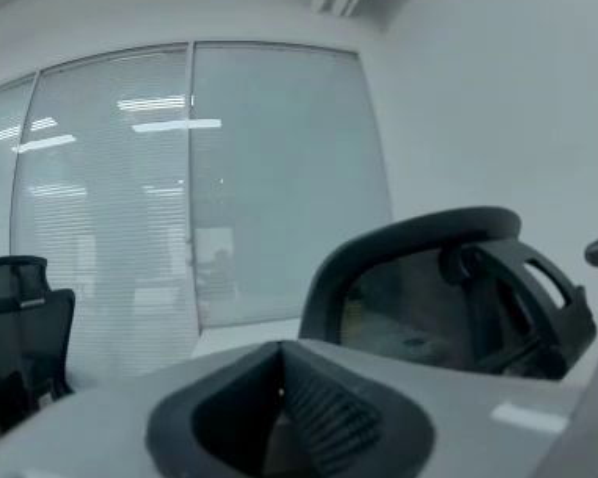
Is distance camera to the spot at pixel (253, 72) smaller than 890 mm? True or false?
False.
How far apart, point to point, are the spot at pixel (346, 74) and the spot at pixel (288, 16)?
566 mm.
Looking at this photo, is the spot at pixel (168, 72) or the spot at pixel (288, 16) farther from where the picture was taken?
The spot at pixel (288, 16).
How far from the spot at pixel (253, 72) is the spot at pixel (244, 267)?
1063 mm.
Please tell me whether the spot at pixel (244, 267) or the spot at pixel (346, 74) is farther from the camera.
The spot at pixel (346, 74).
